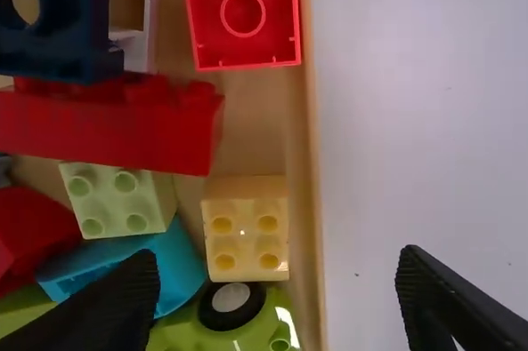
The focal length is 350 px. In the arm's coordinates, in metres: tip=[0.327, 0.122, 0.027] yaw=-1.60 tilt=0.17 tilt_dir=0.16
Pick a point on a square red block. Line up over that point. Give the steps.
Square red block: at (243, 9)
Spot straight below the gripper: (281, 208)
Offset right in the image ≈ -0.011 m
Offset up in the image ≈ 0.069 m
Image right, in the arm's axes = (cos(yaw), sin(yaw)) = (cos(-1.60), sin(-1.60)) = (-0.029, -1.000)
Image up, in the arm's axes = (-sin(yaw), cos(yaw)) = (1.000, -0.029)
Move = offset right * image right + offset up * image up = -0.011 * (-0.029, -1.000) + 0.069 * (1.000, -0.029) = (0.069, 0.009) m
Target = tip + move = (0.327, 0.122) + (0.069, 0.009) = (0.396, 0.131) m
Length of the move = sqrt(0.069^2 + 0.009^2) = 0.070 m
Lined up before moving (within 0.02 m)? 0.070 >= 0.02, so no
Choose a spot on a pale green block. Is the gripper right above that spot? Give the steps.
Pale green block: at (118, 200)
Spot straight below the gripper: (281, 208)
Offset right in the image ≈ -0.059 m
Offset up in the image ≈ 0.004 m
Image right, in the arm's axes = (cos(yaw), sin(yaw)) = (cos(-1.60), sin(-1.60)) = (-0.029, -1.000)
Image up, in the arm's axes = (-sin(yaw), cos(yaw)) = (1.000, -0.029)
Move = offset right * image right + offset up * image up = -0.059 * (-0.029, -1.000) + 0.004 * (1.000, -0.029) = (0.006, 0.059) m
Target = tip + move = (0.327, 0.122) + (0.006, 0.059) = (0.333, 0.181) m
Length of the move = sqrt(0.006^2 + 0.059^2) = 0.059 m
Lined up (within 0.02 m)? 0.059 >= 0.02, so no
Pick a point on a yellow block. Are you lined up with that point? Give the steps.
Yellow block: at (245, 231)
Spot straight below the gripper: (281, 208)
Offset right in the image ≈ -0.014 m
Offset up in the image ≈ -0.009 m
Image right, in the arm's axes = (cos(yaw), sin(yaw)) = (cos(-1.60), sin(-1.60)) = (-0.029, -1.000)
Image up, in the arm's axes = (-sin(yaw), cos(yaw)) = (1.000, -0.029)
Move = offset right * image right + offset up * image up = -0.014 * (-0.029, -1.000) + (-0.009) * (1.000, -0.029) = (-0.009, 0.014) m
Target = tip + move = (0.327, 0.122) + (-0.009, 0.014) = (0.318, 0.136) m
Length of the move = sqrt((-0.009)^2 + 0.014^2) = 0.017 m
Lined up (within 0.02 m)? 0.017 < 0.02, so yes
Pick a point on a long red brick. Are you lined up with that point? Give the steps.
Long red brick: at (105, 124)
Spot straight below the gripper: (281, 208)
Offset right in the image ≈ -0.052 m
Offset up in the image ≈ 0.035 m
Image right, in the arm's axes = (cos(yaw), sin(yaw)) = (cos(-1.60), sin(-1.60)) = (-0.029, -1.000)
Image up, in the arm's axes = (-sin(yaw), cos(yaw)) = (1.000, -0.029)
Move = offset right * image right + offset up * image up = -0.052 * (-0.029, -1.000) + 0.035 * (1.000, -0.029) = (0.037, 0.051) m
Target = tip + move = (0.327, 0.122) + (0.037, 0.051) = (0.364, 0.173) m
Length of the move = sqrt(0.037^2 + 0.051^2) = 0.063 m
Lined up (within 0.02 m)? 0.063 >= 0.02, so no
